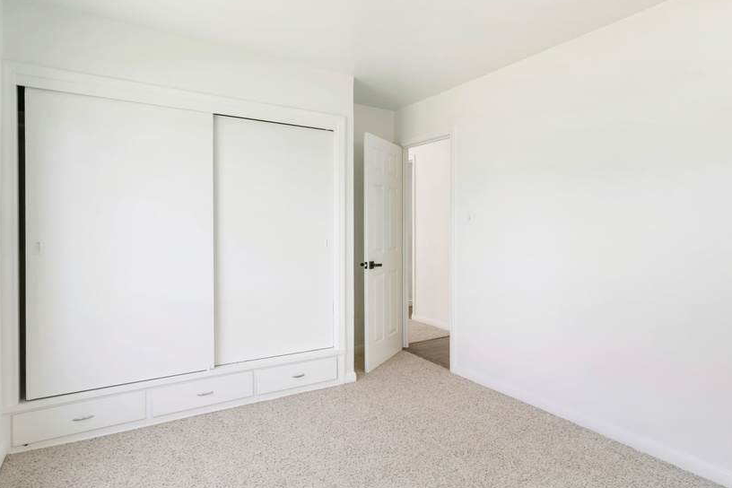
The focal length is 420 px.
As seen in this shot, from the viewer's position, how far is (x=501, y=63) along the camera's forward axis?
3.09m

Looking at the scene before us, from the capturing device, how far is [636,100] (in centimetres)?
236

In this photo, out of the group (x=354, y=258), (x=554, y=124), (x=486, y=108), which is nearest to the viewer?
(x=554, y=124)

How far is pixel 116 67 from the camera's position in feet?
8.59

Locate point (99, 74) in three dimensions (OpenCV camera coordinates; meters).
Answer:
(-1.59, -1.01, 2.57)

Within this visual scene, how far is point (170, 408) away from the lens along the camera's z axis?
2.83 metres

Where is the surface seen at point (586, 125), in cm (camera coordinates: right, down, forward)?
(141, -76, 263)

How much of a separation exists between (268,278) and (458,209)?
169 cm

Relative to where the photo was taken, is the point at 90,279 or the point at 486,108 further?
the point at 486,108

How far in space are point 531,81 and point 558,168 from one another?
684 millimetres

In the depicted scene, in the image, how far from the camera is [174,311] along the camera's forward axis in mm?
2823

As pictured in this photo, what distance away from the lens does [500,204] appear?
10.7ft

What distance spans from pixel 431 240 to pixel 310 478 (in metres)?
3.83

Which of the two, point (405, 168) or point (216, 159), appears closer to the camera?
point (216, 159)

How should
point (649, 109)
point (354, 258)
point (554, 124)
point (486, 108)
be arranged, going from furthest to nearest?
point (354, 258) → point (486, 108) → point (554, 124) → point (649, 109)

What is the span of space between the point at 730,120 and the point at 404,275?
9.35ft

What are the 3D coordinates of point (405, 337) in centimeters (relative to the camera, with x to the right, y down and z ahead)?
(43, 99, 447)

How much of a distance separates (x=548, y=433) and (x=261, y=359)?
6.62 feet

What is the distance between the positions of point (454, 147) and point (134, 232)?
2.53 metres

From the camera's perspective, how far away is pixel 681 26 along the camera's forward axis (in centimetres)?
215

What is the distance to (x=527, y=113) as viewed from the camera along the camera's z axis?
9.90ft

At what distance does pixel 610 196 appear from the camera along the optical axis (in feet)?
8.25

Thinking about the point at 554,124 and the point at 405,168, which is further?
the point at 405,168
